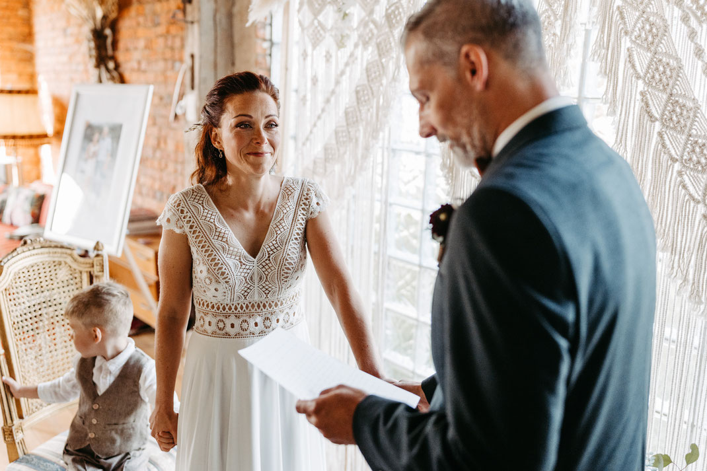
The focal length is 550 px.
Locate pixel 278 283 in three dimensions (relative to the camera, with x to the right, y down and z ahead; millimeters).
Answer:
(-207, 131, 1527)

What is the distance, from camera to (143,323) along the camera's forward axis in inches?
163

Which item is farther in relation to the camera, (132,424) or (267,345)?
(132,424)

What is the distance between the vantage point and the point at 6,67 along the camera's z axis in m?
6.34

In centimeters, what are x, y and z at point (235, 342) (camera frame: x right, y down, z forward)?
(-32, 29, 150)

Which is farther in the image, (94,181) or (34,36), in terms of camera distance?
(34,36)

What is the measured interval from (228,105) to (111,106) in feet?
5.49

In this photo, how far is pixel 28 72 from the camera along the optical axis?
6.40m

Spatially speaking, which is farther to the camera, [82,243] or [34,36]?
[34,36]

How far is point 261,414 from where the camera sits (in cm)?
151

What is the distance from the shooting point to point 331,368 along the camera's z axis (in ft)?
3.65

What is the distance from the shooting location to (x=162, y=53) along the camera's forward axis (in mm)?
3971

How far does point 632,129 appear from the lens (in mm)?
1324

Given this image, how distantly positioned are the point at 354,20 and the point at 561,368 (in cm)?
166

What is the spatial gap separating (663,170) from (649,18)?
34 cm

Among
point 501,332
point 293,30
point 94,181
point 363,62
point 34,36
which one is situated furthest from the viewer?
point 34,36

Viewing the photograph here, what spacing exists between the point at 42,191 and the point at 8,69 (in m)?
2.12

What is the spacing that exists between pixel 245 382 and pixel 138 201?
11.6ft

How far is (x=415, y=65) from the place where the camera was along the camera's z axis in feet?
2.52

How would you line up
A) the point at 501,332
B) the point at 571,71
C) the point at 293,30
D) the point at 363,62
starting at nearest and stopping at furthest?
the point at 501,332 < the point at 571,71 < the point at 363,62 < the point at 293,30

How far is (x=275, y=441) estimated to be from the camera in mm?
1526

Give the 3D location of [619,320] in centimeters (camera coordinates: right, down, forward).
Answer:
(33, 11, 69)

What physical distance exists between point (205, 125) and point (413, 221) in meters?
0.88
